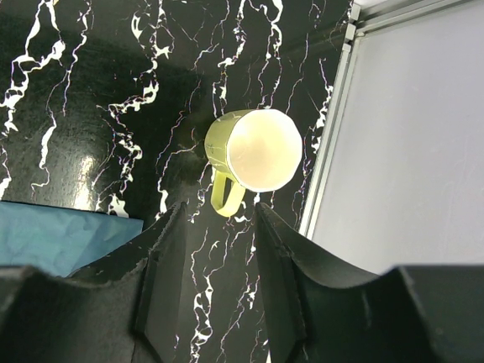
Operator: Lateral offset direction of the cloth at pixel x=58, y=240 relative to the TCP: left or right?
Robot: left
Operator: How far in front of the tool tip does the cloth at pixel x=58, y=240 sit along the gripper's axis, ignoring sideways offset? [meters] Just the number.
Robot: 0.095
